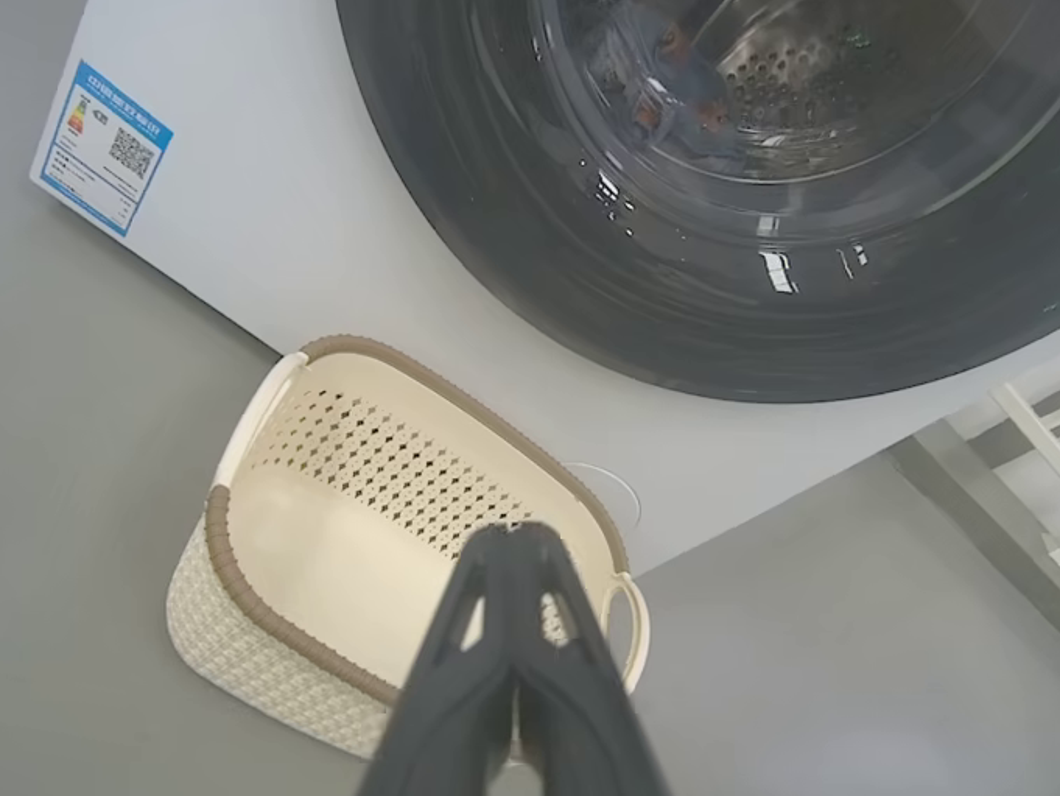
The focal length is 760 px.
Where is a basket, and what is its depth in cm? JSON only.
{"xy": [372, 468], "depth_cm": 54.3}
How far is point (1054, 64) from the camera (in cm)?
35.4
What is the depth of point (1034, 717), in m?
1.223
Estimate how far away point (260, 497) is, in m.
0.512
